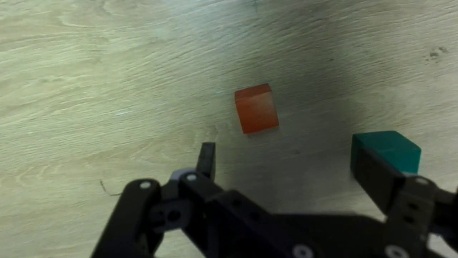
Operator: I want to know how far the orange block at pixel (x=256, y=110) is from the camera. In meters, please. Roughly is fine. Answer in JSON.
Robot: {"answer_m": 0.27}
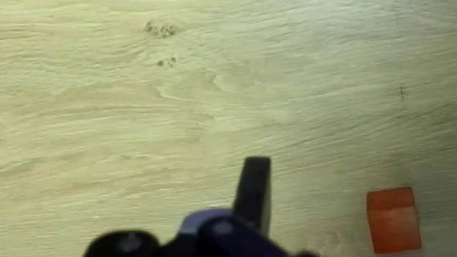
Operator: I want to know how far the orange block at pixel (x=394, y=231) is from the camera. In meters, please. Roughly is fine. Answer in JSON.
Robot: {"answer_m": 0.43}
